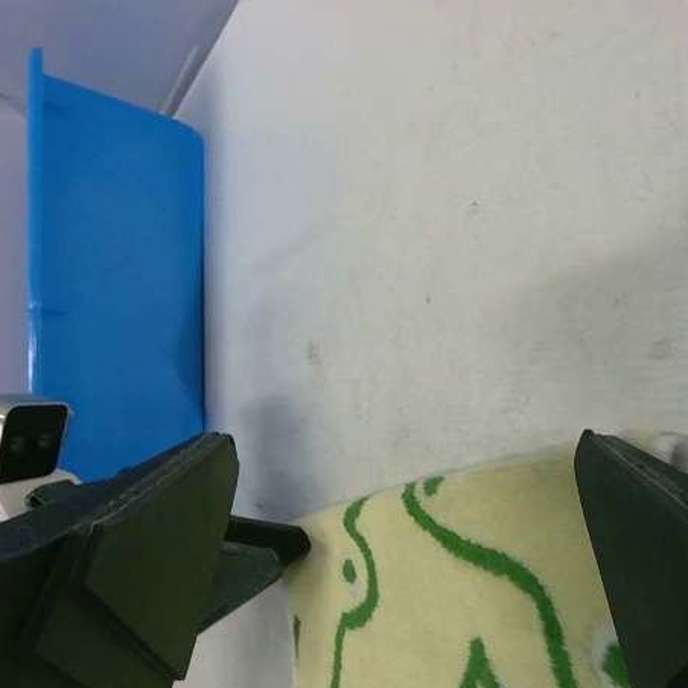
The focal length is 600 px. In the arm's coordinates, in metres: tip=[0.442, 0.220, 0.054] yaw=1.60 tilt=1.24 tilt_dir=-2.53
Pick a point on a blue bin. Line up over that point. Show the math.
Blue bin: pixel (113, 168)
Spot straight below the gripper: (537, 432)
Gap right in the image: about -0.373 m
Gap up in the image: about 0.182 m
Image right, in the arm's axes = (cos(yaw), sin(yaw)) = (cos(1.60), sin(1.60)) = (-0.029, 1.000)
Image up, in the arm's axes = (-sin(yaw), cos(yaw)) = (-1.000, -0.029)
Move = gap right * image right + gap up * image up = -0.373 * (-0.029, 1.000) + 0.182 * (-1.000, -0.029) = (-0.171, -0.378) m
Goal = tip + move = (0.442, 0.220) + (-0.171, -0.378) = (0.271, -0.158) m
Distance to move = sqrt((-0.171)^2 + (-0.378)^2) = 0.415 m
Lined up to begin with (within 0.02 m)? 0.415 >= 0.02, so no
